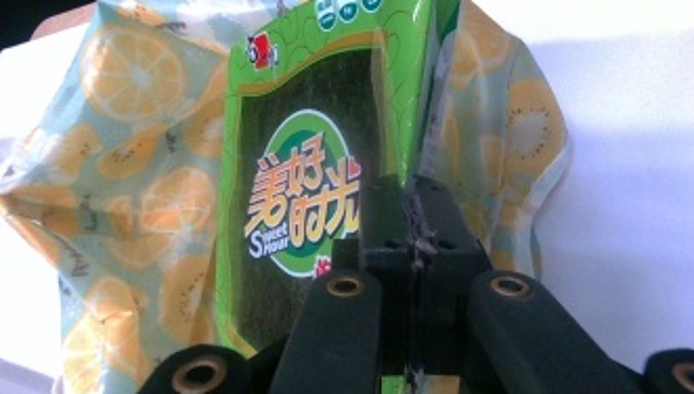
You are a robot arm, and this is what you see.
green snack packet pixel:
(330,141)
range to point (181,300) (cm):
25
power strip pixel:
can't see any power strip
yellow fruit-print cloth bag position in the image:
(122,206)
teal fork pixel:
no teal fork in this image
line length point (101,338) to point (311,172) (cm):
14
